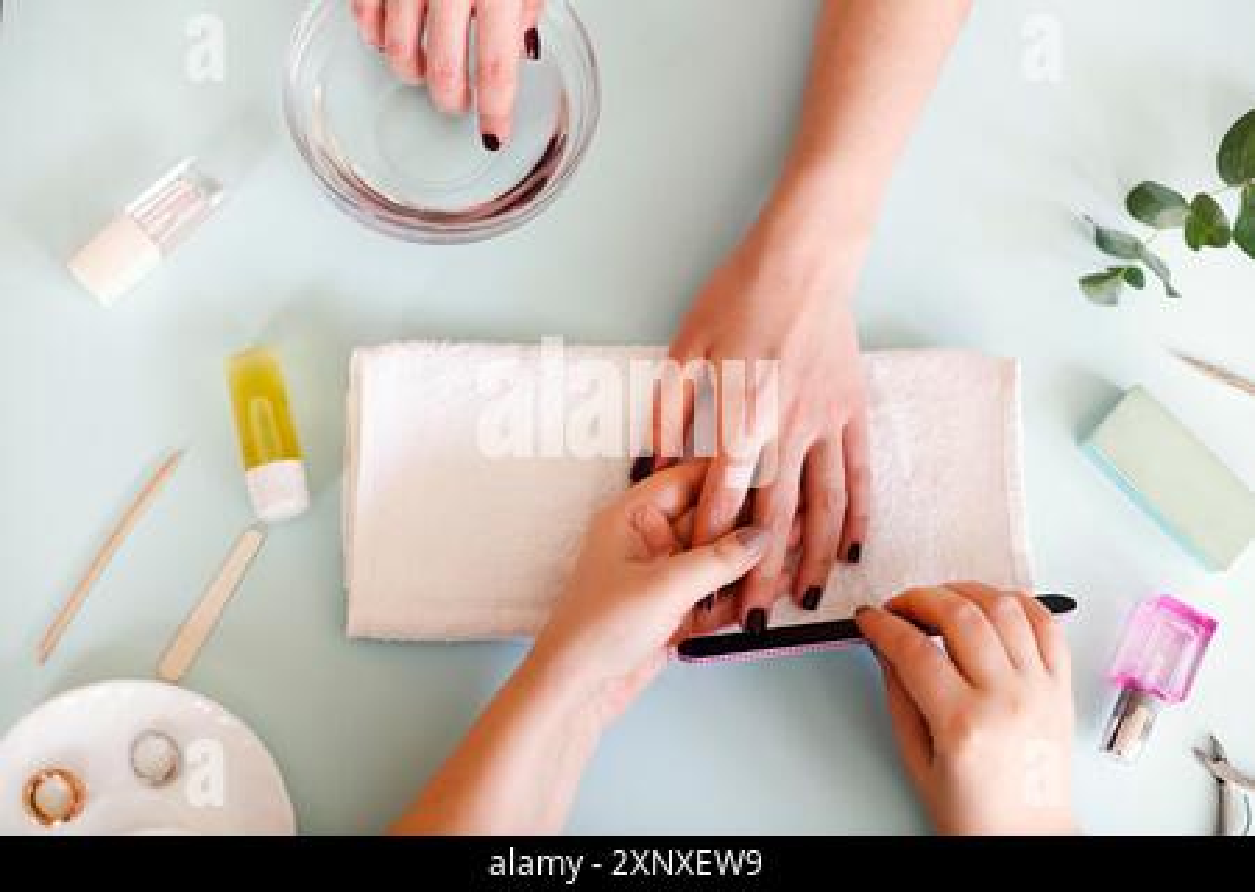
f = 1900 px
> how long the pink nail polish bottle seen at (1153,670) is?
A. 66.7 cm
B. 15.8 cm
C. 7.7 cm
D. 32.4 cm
C
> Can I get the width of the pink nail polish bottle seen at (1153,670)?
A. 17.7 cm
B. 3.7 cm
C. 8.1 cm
B
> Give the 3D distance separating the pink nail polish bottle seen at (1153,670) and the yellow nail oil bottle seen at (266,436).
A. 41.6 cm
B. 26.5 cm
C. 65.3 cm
A
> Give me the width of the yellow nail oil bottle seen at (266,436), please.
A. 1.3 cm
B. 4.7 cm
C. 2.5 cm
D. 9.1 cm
C
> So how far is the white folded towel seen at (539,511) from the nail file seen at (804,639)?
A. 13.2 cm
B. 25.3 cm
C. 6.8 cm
A
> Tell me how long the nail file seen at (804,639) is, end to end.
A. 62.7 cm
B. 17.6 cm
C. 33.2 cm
B
